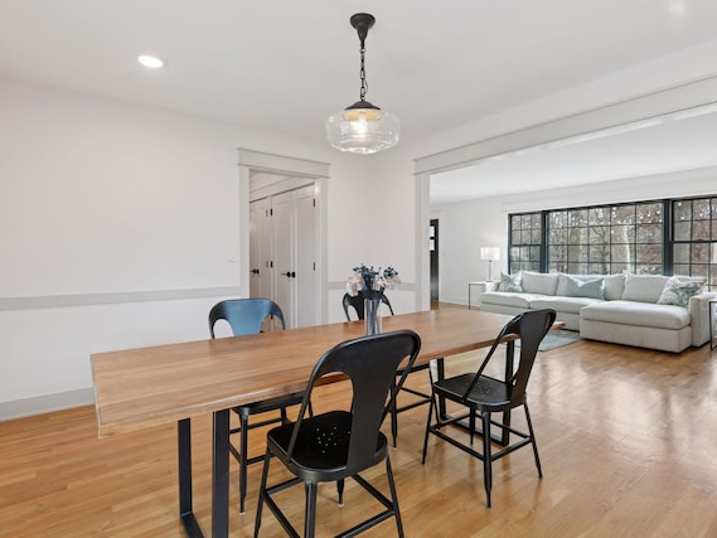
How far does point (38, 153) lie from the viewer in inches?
115

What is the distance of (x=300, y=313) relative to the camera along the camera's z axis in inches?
193

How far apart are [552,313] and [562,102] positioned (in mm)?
1817

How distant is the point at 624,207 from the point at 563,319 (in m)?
2.19

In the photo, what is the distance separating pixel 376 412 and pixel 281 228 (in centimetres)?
432

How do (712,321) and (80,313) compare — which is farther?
(712,321)

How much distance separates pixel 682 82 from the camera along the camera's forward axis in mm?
2388

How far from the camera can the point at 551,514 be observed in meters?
1.81

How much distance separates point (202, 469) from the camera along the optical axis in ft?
7.19

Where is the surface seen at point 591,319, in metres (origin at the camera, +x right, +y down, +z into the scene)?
(3.11, 0.67, 5.34)

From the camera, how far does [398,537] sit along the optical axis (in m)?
1.60

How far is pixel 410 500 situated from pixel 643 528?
990 millimetres

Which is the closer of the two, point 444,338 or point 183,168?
point 444,338

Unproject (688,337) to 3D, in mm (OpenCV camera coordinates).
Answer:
(3959, 815, 4803)

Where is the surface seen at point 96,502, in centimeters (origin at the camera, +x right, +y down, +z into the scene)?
(-125, 111, 191)

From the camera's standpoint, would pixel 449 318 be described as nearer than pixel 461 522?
No

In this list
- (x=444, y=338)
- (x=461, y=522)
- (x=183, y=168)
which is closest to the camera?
(x=461, y=522)

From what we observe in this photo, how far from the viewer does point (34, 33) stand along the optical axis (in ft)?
7.35

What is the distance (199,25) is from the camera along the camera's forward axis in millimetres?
2157

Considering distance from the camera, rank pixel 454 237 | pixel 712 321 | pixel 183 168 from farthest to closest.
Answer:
pixel 454 237
pixel 712 321
pixel 183 168

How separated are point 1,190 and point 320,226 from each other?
2613 millimetres

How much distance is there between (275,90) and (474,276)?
6.72 metres

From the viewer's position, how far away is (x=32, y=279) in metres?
2.90
